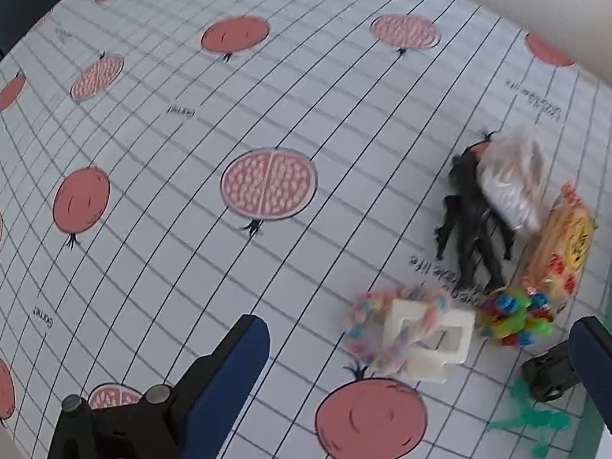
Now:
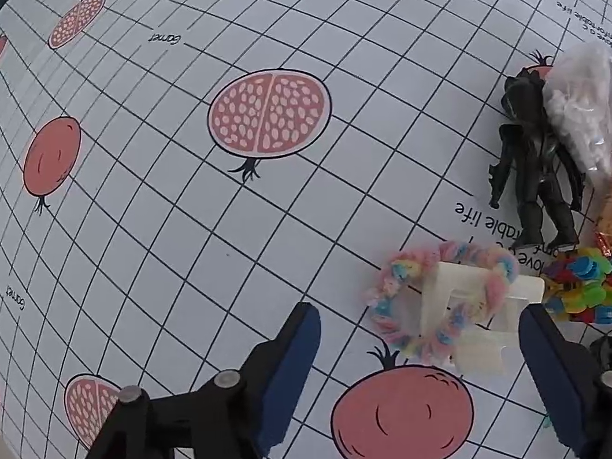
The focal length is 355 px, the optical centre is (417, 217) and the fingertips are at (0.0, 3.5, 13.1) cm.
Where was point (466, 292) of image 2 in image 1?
[412, 321]
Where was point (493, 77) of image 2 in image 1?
[444, 154]
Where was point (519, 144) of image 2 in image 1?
[459, 211]
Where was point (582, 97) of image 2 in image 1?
[506, 173]
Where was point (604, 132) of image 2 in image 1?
[527, 197]
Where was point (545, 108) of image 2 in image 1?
[477, 182]
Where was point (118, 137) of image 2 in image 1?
[144, 192]
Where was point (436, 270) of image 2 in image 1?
[391, 305]
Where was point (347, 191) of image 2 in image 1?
[329, 246]
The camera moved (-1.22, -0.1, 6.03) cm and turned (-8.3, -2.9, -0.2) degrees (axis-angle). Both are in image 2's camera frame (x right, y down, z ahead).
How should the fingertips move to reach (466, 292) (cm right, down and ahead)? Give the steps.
Match in image 1: (412, 321)
Lens distortion: small
With the camera's turn undone = (412, 321) rotated by (8.3, 2.9, 0.2) degrees = (430, 267)
Parallax in x = 430 - 466 = -36 px
Pixels from centre = 430 - 417 = 13 px
Depth = (focal length · move right - pixels from centre · move ahead) / parallax = (355 · (-1.22) - 13 · 6.03) / (-36) = (-433.1 - 78.39) / (-36) = -511.49 / (-36) = 14.2 cm
Right of the camera = (x - centre x) · depth / focal length = (466 - 417) · 14.2 / 355 = 2.0 cm
Down from the camera = (y - centre y) · depth / focal length = (292 - 217) · 14.2 / 355 = 3.0 cm
Offset = (right, down, depth) - fingertips = (2.0, 3.0, 14.2) - (0.0, 3.5, 13.1) = (2.0, -0.5, 1.1) cm
Between the fingers? maybe
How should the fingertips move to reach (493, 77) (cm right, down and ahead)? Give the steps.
Match in image 1: (444, 154)
Lens distortion: too large to triangulate
Estimated depth ≈ 21.1 cm
Right of the camera ≈ 4.9 cm
Down from the camera ≈ -9.0 cm
Offset = (right, down, depth) - fingertips = (4.9, -9.0, 21.1) - (0.0, 3.5, 13.1) = (4.9, -12.5, 8.0) cm
Between the fingers? no
